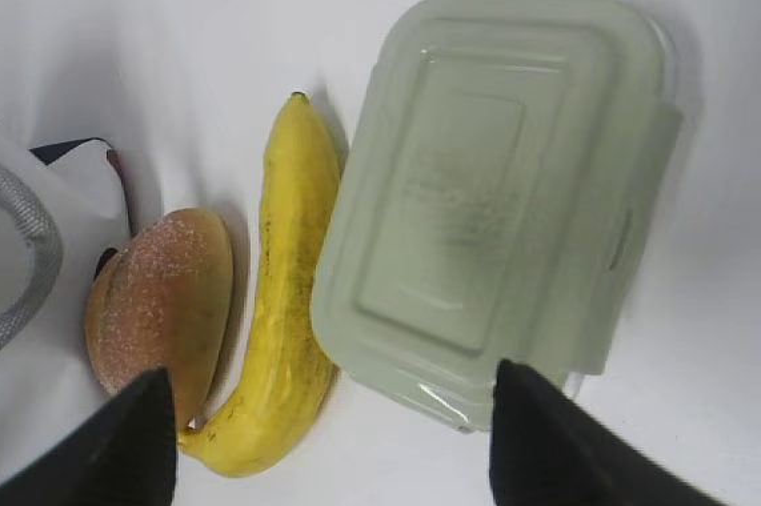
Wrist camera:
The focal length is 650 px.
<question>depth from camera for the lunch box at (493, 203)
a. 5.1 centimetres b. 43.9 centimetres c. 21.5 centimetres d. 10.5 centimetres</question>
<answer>c</answer>
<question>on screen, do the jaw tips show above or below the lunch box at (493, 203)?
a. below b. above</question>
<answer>a</answer>
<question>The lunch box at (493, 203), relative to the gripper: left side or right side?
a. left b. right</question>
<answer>b</answer>
